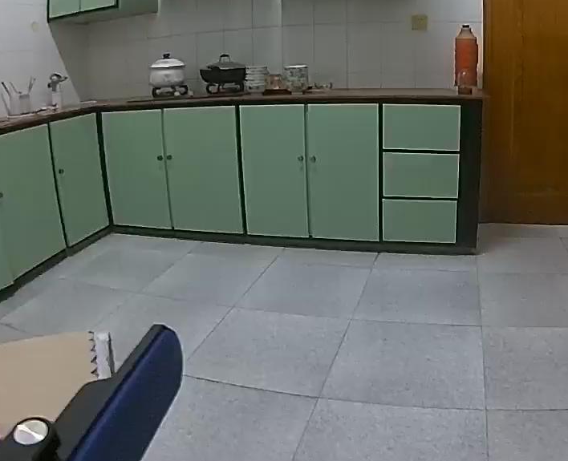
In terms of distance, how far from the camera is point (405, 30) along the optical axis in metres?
2.62

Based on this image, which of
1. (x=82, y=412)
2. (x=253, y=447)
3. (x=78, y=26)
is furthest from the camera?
(x=78, y=26)

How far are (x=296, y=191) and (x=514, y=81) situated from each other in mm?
1408

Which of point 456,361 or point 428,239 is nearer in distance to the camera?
point 456,361

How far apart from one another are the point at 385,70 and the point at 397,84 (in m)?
0.11

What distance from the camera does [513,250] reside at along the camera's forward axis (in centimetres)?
237.1

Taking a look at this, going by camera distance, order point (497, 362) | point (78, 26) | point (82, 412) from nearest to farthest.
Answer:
point (82, 412)
point (497, 362)
point (78, 26)

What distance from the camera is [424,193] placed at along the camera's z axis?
2.34 m

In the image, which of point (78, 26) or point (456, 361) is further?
point (78, 26)

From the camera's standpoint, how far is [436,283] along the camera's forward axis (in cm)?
212.7

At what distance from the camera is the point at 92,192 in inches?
111.86

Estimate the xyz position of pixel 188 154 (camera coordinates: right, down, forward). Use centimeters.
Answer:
(-53.4, -41.0, 268.4)

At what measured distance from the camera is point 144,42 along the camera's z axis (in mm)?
3144

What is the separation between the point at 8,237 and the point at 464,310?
2.15m

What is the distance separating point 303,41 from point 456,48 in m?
0.93

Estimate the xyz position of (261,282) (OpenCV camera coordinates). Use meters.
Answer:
(-0.104, 0.239, 2.261)

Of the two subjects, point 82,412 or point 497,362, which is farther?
point 497,362

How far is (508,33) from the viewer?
2.44 metres

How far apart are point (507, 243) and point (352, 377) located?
142.0 centimetres

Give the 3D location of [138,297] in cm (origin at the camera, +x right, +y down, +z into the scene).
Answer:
(-67.3, 30.8, 218.3)

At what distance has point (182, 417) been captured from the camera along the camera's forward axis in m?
1.40

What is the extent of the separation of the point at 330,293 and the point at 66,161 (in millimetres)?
1646

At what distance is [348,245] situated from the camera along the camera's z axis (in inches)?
100.84
